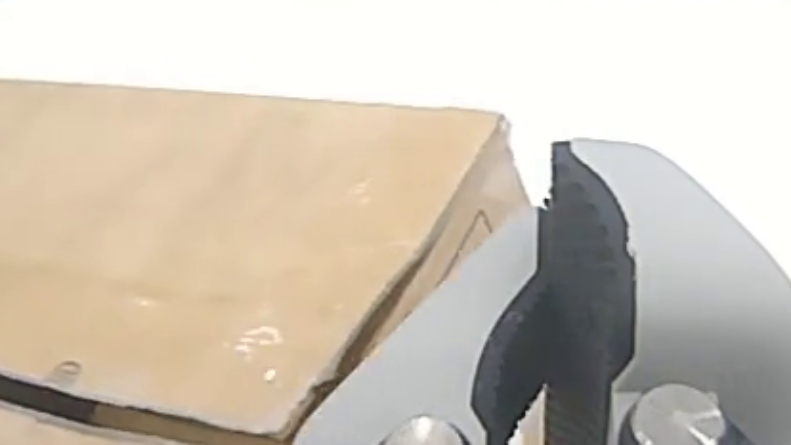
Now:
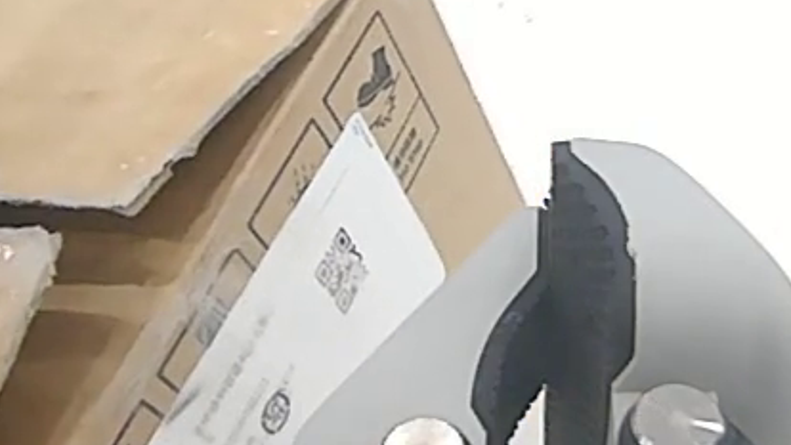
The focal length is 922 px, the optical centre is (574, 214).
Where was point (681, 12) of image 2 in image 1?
[737, 175]
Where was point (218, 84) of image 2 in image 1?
[344, 292]
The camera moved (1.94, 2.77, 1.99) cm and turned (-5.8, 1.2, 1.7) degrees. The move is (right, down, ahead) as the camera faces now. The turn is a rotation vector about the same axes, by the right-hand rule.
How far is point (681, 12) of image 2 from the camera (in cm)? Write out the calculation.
Match in image 1: (737, 175)
Lens distortion: small
Corrected for the turn = (737, 175) rotated by (5.8, -1.2, -1.7) degrees = (716, 76)
Shift in y = 76 - 12 = 64 px
Pixels from centre = 76 - 214 = -138 px
Depth = (focal length * move down - pixels from centre * move ahead) / shift = (922 * 2.77 - (-138) * 1.99) / 64 = (2553.94 - (-274.62)) / 64 = 2828.56 / 64 = 44.2 cm
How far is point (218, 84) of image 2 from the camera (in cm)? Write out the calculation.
Match in image 1: (344, 292)
Lens distortion: small
Corrected for the turn = (344, 292) rotated by (5.8, -1.2, -1.7) degrees = (325, 206)
Shift in y = 206 - 84 = 122 px
Pixels from centre = 206 - 214 = -8 px
Depth = (focal length * move down - pixels from centre * move ahead) / shift = (922 * 2.77 - (-8) * 1.99) / 122 = (2553.94 - (-15.92)) / 122 = 2569.86 / 122 = 21.1 cm
